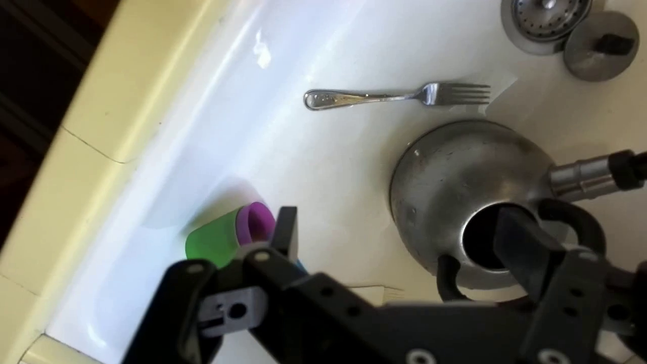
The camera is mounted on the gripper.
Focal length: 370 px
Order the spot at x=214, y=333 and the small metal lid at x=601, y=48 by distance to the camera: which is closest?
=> spot at x=214, y=333
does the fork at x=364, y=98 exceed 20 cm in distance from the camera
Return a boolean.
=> True
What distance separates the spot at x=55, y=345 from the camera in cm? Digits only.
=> 37.9
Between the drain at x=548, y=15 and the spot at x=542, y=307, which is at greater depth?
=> drain at x=548, y=15
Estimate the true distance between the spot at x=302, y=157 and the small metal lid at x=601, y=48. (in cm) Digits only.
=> 35.1
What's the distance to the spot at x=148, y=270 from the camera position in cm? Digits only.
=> 48.1
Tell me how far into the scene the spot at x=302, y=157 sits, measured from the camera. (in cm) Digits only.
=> 47.2
